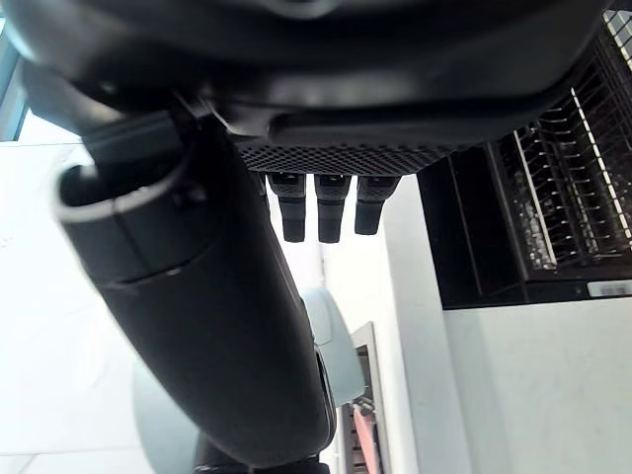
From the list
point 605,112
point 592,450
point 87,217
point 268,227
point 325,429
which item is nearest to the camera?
point 87,217

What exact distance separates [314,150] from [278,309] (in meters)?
0.04

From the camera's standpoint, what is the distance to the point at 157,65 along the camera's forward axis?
42 millimetres

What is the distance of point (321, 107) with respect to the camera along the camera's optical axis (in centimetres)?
4.9

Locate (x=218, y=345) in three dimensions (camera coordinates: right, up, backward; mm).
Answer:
(-19, -19, -58)

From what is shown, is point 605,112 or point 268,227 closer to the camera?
point 268,227

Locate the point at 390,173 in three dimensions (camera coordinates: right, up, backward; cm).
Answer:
(2.3, 2.3, -9.2)

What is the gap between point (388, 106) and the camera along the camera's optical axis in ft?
0.16

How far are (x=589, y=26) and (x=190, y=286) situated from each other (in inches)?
2.76

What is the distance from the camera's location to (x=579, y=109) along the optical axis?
0.42 m

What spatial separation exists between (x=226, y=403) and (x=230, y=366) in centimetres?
1.3

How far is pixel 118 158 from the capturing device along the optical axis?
1.78 inches

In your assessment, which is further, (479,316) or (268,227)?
(479,316)

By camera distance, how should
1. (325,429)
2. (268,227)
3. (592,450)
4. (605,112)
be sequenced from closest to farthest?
(268,227) < (325,429) < (592,450) < (605,112)

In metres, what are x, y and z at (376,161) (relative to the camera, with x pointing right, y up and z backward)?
(0.017, 0.024, -0.081)

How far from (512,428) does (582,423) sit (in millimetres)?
72

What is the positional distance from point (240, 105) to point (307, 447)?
0.300 feet

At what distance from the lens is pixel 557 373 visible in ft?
0.82

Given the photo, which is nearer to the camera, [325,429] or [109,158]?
[109,158]

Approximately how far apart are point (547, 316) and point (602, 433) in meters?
0.10

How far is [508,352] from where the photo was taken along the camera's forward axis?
0.24 m

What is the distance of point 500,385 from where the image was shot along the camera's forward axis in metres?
0.23

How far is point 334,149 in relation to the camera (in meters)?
0.07
